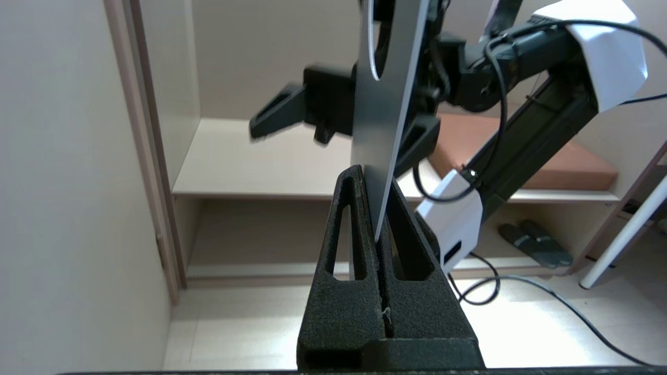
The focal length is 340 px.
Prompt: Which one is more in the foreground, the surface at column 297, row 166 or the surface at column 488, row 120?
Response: surface at column 297, row 166

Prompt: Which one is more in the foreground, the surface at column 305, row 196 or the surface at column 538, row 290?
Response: surface at column 305, row 196

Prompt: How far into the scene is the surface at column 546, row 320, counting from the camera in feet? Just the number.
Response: 3.9

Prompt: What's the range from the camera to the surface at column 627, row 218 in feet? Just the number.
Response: 4.1

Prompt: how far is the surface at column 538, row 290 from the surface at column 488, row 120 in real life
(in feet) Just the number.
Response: 2.3

